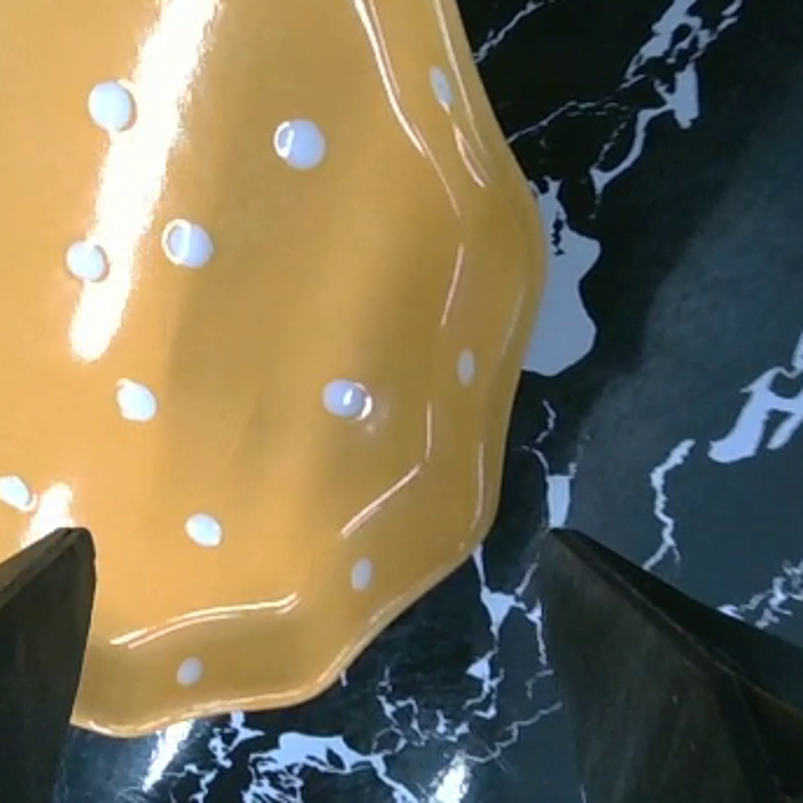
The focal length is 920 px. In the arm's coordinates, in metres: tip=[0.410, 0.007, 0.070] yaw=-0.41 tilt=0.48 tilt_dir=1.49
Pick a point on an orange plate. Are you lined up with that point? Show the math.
Orange plate: at (38, 197)
Spot straight below the gripper: (337, 478)
Gap right in the picture: about -0.055 m
Gap up in the picture: about 0.050 m
Picture right, in the arm's axes = (cos(yaw), sin(yaw)) = (cos(-0.41), sin(-0.41)) = (0.917, -0.399)
Picture up, in the arm's axes = (-sin(yaw), cos(yaw)) = (0.399, 0.917)
Move = gap right * picture right + gap up * picture up = -0.055 * (0.917, -0.399) + 0.050 * (0.399, 0.917) = (-0.030, 0.068) m
Goal = tip + move = (0.410, 0.007) + (-0.030, 0.068) = (0.380, 0.075) m
Length of the move = sqrt((-0.030)^2 + 0.068^2) = 0.074 m
Lined up (within 0.02 m)? 0.074 >= 0.02, so no
